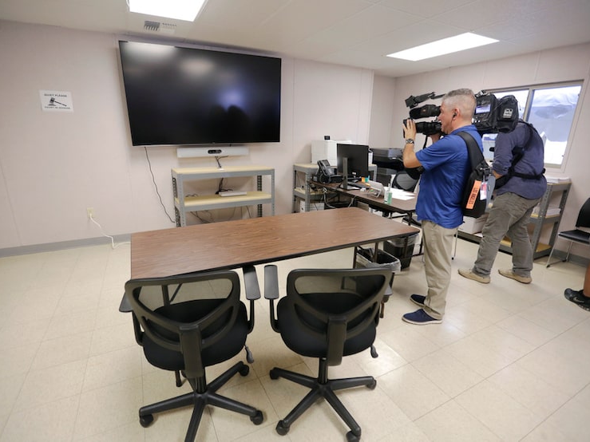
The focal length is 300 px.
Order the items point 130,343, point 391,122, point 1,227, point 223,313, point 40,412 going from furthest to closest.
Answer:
point 391,122 → point 1,227 → point 130,343 → point 40,412 → point 223,313

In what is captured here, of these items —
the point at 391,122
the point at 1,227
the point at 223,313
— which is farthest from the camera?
the point at 391,122

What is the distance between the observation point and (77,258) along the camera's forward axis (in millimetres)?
3436

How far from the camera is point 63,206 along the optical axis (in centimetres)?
356

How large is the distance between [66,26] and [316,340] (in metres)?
4.07

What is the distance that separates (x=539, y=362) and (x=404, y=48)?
11.8 ft

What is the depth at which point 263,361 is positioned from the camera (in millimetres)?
1970

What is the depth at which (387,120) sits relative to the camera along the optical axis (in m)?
6.02

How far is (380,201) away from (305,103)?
262 cm

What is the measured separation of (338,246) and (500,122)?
1.67m

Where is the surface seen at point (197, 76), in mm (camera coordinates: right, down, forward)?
(-1232, -1821, 3714)

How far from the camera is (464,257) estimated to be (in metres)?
3.72

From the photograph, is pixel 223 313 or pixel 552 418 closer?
pixel 223 313

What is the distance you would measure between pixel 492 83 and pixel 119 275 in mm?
5395

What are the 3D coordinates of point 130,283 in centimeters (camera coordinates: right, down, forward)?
(-60, 23, 107)

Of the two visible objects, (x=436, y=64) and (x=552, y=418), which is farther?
(x=436, y=64)

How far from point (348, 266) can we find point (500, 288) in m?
1.53

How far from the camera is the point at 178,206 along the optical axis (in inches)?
148

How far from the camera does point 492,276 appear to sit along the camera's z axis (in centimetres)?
325

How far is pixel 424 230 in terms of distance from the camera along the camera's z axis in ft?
7.67

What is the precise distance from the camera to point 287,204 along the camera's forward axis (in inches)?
196

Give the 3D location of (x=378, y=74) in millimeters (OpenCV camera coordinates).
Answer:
(1565, -2767, 5603)

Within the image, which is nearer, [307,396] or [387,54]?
[307,396]
